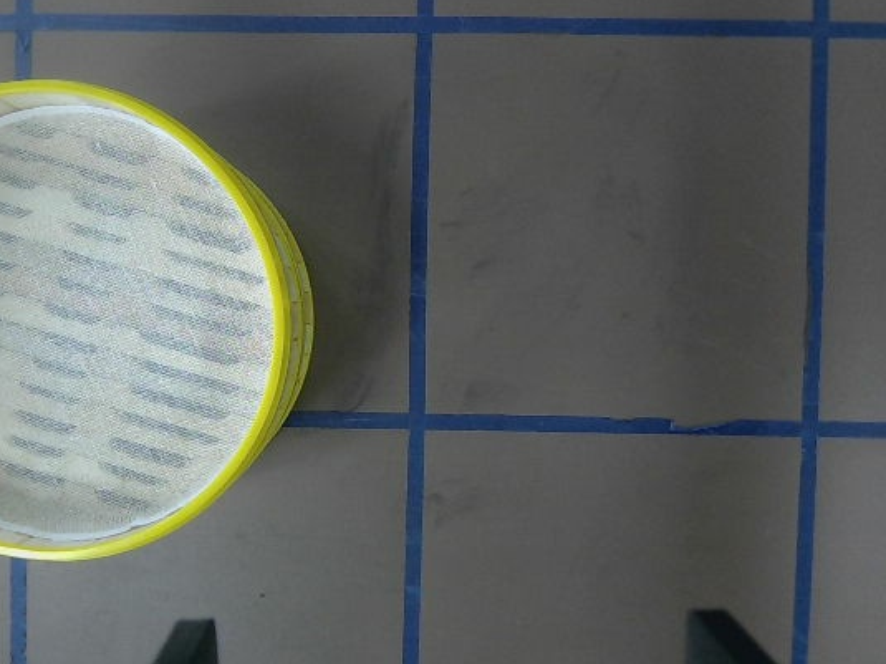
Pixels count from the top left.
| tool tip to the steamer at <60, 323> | 289 mm |
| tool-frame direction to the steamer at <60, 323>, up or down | up |
